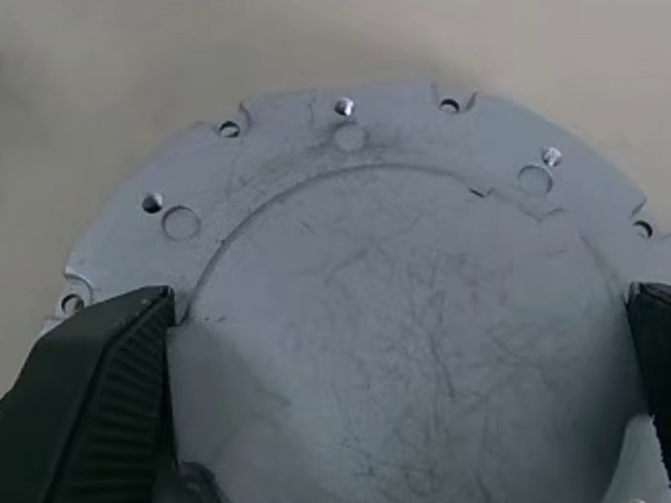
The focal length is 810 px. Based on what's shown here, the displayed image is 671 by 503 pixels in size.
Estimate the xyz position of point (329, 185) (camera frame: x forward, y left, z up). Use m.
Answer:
(0.101, 0.001, 0.008)

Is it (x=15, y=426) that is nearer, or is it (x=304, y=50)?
(x=15, y=426)

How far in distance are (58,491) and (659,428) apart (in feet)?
0.212

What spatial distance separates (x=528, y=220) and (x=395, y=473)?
3.5 cm

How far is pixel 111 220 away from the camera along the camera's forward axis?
10.3 cm

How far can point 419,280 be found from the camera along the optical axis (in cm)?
9.7

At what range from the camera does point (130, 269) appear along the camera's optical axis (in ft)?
0.327

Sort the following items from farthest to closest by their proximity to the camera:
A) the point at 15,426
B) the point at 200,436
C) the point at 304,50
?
1. the point at 304,50
2. the point at 200,436
3. the point at 15,426

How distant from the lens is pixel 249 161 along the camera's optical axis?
4.16 inches

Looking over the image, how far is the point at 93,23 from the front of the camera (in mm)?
150

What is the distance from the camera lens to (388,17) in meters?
0.156

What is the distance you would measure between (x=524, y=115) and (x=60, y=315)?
0.067 m

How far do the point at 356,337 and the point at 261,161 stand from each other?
0.090 feet

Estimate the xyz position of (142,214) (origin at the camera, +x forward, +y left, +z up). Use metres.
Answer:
(0.103, 0.025, 0.005)

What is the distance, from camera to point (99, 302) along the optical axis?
0.098 meters

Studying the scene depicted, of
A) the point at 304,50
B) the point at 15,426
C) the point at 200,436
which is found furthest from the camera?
the point at 304,50

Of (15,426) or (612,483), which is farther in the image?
(612,483)

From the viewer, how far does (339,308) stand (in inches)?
3.75

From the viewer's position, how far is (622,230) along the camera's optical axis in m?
0.106

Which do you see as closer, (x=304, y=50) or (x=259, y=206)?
(x=259, y=206)

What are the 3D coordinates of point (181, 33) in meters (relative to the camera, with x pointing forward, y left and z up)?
(0.151, 0.029, 0.041)

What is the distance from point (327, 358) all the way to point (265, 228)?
18 mm
